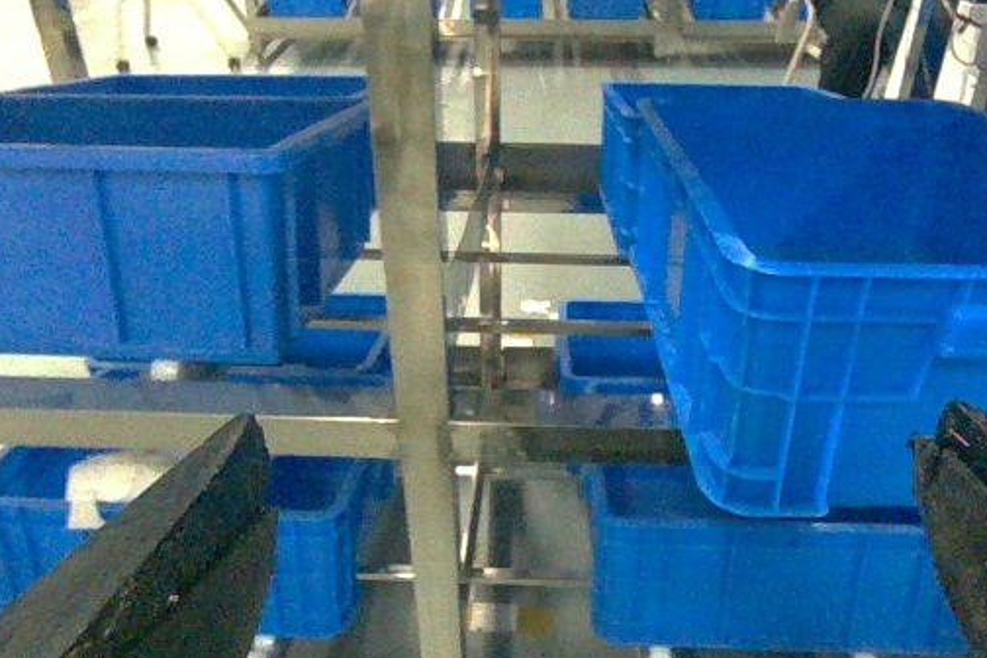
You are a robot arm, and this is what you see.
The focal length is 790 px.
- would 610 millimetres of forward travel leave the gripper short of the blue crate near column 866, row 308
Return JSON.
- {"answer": false}
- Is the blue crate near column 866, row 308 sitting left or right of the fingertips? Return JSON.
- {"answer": "right"}
